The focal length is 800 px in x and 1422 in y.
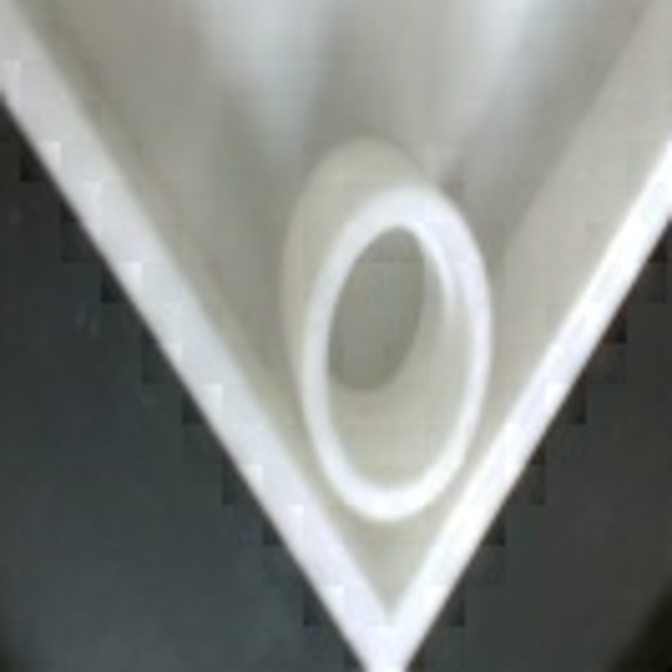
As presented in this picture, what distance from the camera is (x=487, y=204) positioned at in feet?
0.519

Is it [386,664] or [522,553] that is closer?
[386,664]

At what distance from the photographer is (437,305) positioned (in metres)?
0.144

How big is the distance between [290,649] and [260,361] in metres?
0.039

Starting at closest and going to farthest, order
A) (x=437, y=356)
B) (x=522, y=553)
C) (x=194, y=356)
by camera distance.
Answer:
(x=194, y=356) < (x=437, y=356) < (x=522, y=553)

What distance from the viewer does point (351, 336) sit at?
0.507 feet

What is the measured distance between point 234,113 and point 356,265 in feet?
0.091

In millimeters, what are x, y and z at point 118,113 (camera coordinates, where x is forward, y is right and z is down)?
(140, -38, -22)

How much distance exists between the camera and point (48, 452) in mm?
148

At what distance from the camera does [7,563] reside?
150mm

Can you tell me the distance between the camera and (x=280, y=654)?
0.545 ft

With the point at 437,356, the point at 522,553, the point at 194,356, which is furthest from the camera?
the point at 522,553

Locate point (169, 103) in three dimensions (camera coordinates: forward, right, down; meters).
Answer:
(0.142, -0.030, -0.023)

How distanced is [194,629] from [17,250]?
0.054m

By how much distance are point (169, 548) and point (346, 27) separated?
6.6 cm

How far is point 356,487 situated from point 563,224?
49 millimetres

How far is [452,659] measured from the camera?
0.577 feet

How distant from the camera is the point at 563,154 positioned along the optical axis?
0.159 meters

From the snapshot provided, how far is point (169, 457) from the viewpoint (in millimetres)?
154

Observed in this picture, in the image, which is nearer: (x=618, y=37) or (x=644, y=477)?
(x=618, y=37)

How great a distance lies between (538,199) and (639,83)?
0.070ft

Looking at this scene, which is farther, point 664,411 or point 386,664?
point 664,411

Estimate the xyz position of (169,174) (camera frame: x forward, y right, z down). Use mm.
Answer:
(144, -30, -16)
